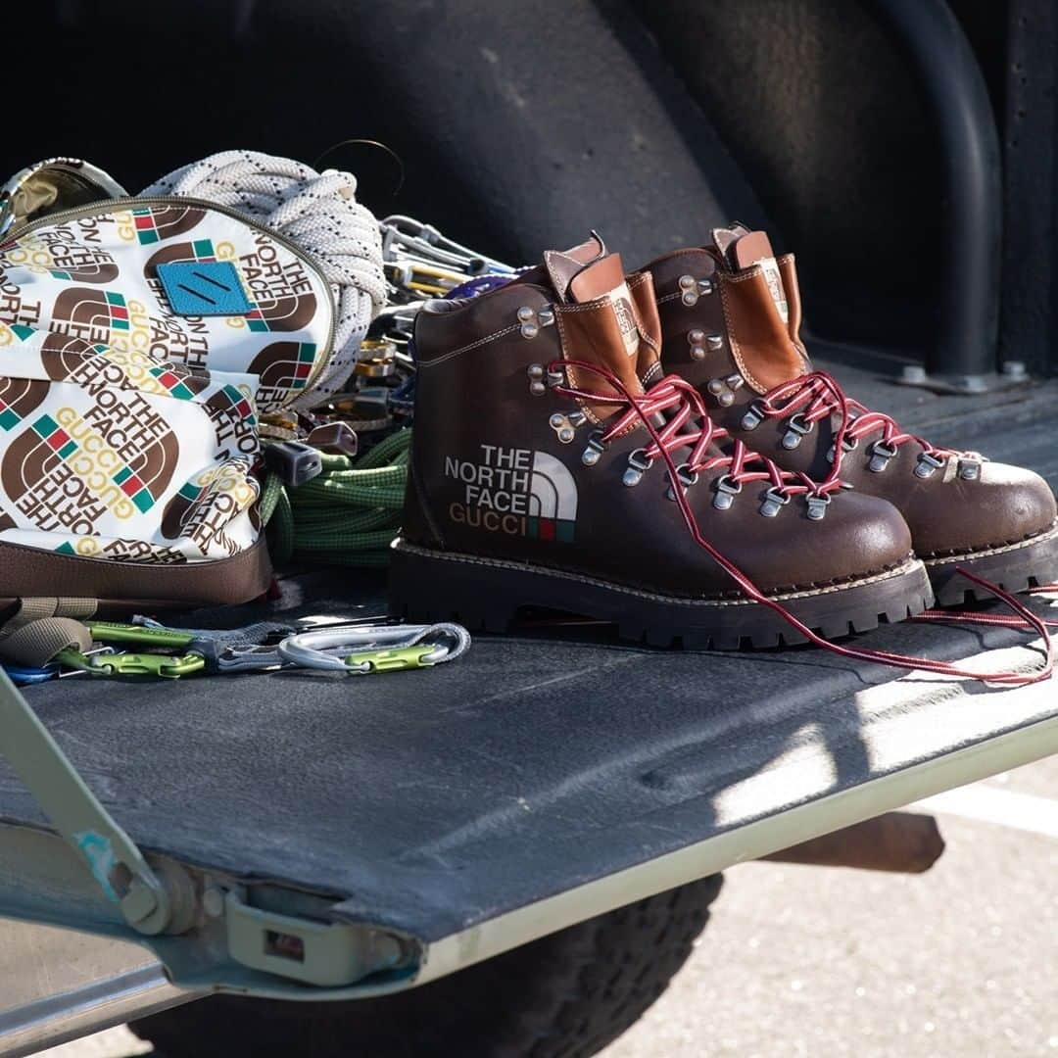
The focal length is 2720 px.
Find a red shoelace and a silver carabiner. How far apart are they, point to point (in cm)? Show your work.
Red shoelace: at (674, 440), depth ≈ 140.8 cm
Silver carabiner: at (374, 647), depth ≈ 140.0 cm
Difference across the image ≈ 18.7 cm
Depth difference = 140.8 - 140.0 = 0.8 cm
Straight-line distance = √(difference across the image² + depth difference²) = √(18.7² + 0.8²) = 18.7 cm
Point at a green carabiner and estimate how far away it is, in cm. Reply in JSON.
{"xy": [132, 663], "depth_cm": 137.0}
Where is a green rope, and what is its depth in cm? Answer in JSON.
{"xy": [341, 507], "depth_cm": 160.1}
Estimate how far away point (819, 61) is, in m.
2.22
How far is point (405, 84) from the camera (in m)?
2.15
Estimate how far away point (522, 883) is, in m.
1.11
